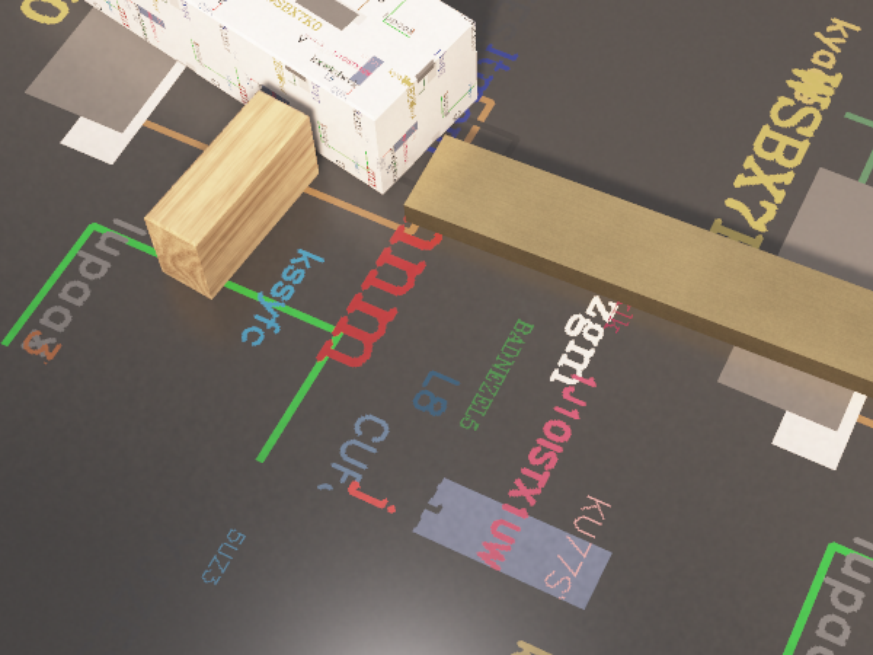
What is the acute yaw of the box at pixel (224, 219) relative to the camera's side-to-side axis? around 57 deg
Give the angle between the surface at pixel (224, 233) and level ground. around 90 deg
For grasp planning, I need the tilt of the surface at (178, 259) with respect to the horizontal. around 90 deg
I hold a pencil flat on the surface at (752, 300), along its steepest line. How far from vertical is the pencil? around 90 deg
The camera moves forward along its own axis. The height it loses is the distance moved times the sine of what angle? around 60 deg
